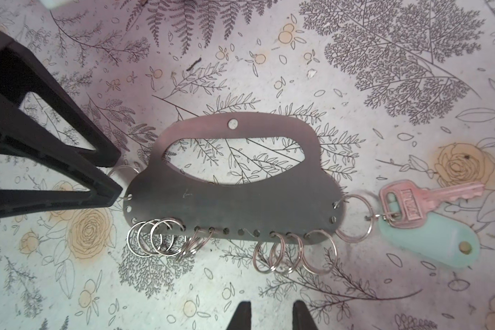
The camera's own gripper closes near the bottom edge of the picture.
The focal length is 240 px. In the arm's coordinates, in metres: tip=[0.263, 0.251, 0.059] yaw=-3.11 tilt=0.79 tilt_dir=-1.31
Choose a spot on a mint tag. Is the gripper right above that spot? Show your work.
Mint tag: at (429, 241)
Going straight down, the gripper lands at: (287, 297)
Gap right in the image ≈ 0.079 m
Gap up in the image ≈ 0.029 m
Image right, in the arm's axes = (cos(yaw), sin(yaw)) = (cos(-3.11), sin(-3.11)) = (-1.000, -0.032)
Image up, in the arm's axes = (-sin(yaw), cos(yaw)) = (0.032, -1.000)
Move = gap right · image right + gap up · image up = 0.079 · (-1.000, -0.032) + 0.029 · (0.032, -1.000) = (-0.078, -0.032) m
New position = tip + move = (0.263, 0.251) + (-0.078, -0.032) = (0.185, 0.219) m
Distance to move = √((-0.078)² + (-0.032)²) = 0.084 m
Lined up (within 0.02 m)? 0.084 ≥ 0.02, so no
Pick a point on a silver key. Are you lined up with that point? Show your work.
Silver key: at (429, 199)
Going straight down, the gripper lands at: (287, 297)
Gap right in the image ≈ 0.083 m
Gap up in the image ≈ 0.049 m
Image right, in the arm's axes = (cos(yaw), sin(yaw)) = (cos(-3.11), sin(-3.11)) = (-1.000, -0.032)
Image up, in the arm's axes = (-sin(yaw), cos(yaw)) = (0.032, -1.000)
Move = gap right · image right + gap up · image up = 0.083 · (-1.000, -0.032) + 0.049 · (0.032, -1.000) = (-0.081, -0.052) m
New position = tip + move = (0.263, 0.251) + (-0.081, -0.052) = (0.182, 0.199) m
Distance to move = √((-0.081)² + (-0.052)²) = 0.096 m
Lined up (within 0.02 m)? 0.096 ≥ 0.02, so no
